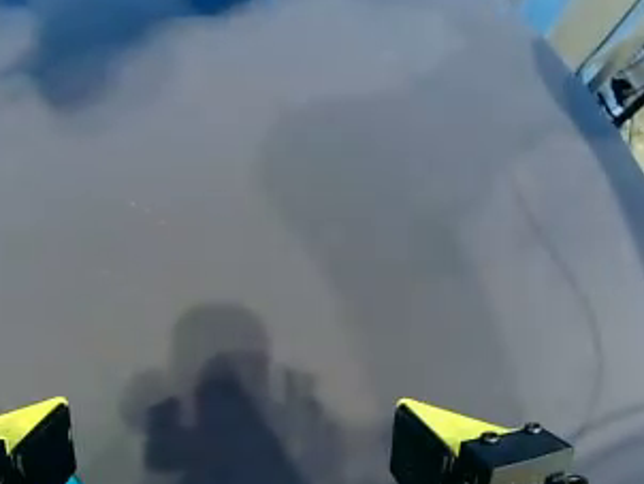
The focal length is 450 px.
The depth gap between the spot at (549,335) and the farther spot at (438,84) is 5.5 cm.
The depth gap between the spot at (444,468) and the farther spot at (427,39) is 34.1 cm.
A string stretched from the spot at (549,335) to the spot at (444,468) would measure 32.1 cm.
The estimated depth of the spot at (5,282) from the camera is 28.6 cm.
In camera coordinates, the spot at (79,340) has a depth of 28.6 cm.
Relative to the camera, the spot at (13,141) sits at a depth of 32.0 cm.
